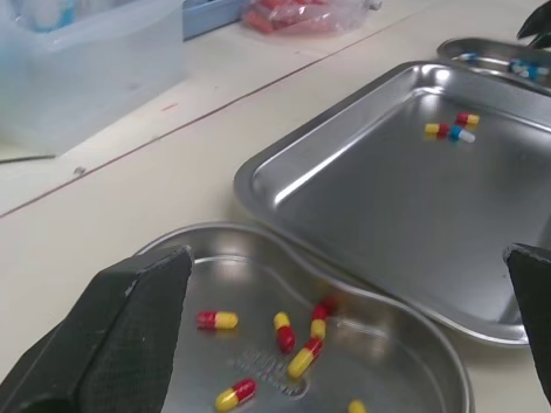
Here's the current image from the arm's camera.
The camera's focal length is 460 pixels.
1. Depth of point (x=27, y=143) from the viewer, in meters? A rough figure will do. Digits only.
0.34
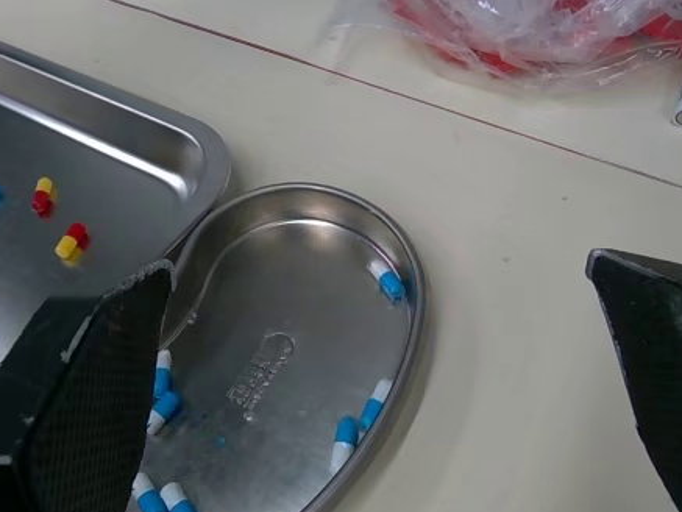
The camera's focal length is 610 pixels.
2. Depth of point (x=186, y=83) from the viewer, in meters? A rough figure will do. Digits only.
0.37
